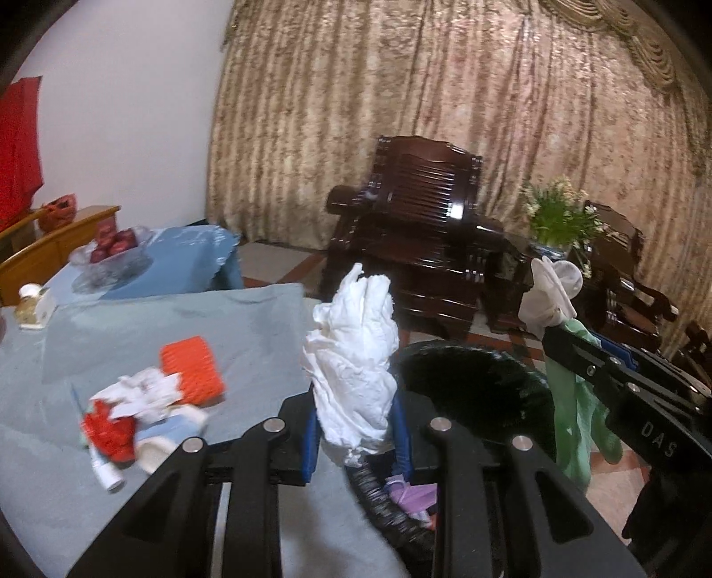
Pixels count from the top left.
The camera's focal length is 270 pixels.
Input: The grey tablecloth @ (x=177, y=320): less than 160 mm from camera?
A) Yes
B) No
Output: B
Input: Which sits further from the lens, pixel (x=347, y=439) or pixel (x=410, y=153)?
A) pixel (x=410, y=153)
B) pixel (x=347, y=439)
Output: A
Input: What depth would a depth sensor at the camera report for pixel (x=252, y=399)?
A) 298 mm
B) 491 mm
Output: A
